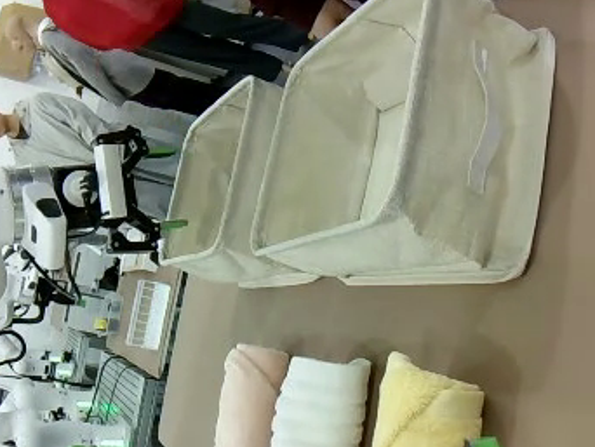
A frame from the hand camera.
Operator: Estimate depth: the spot at column 113, row 206. Measure in centimetres. Answer in JSON.
Robot: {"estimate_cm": 64.1}
Operator: Which of these is closer to the viewer: the spot at column 148, row 406 or the spot at column 529, row 249? Answer in JSON.
Robot: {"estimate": "spot at column 529, row 249"}
Operator: Please give distance of the spot at column 521, row 279 from the spot at column 148, row 406. Measure in centimetres. Answer in JSON.
Robot: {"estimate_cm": 177.7}
Operator: Let me know the depth of the spot at column 521, row 279. Measure in centimetres. Answer in JSON.
Robot: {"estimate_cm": 45.9}
Operator: Assess if the spot at column 594, row 338 is at a larger distance from the camera than the spot at column 21, row 181. Answer in JSON.
Robot: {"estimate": false}
